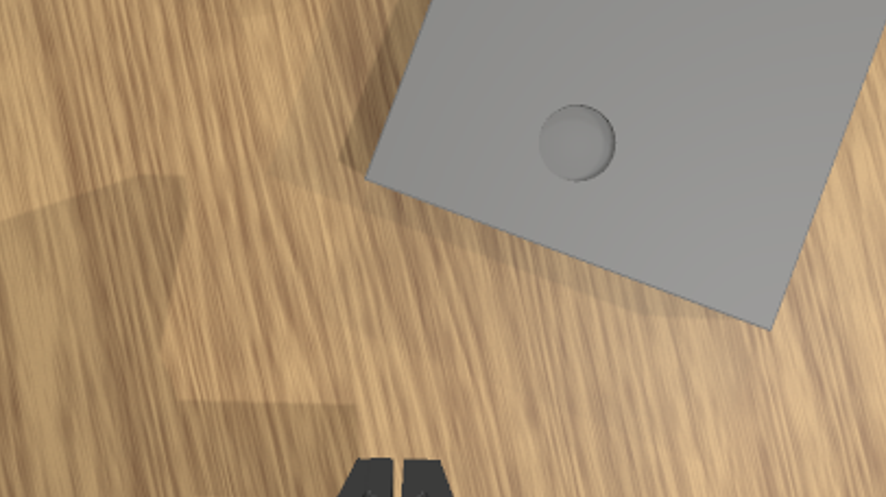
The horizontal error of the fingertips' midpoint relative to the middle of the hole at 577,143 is 0.05 m.
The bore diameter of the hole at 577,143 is 0.02 m.
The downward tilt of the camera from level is 87 deg.
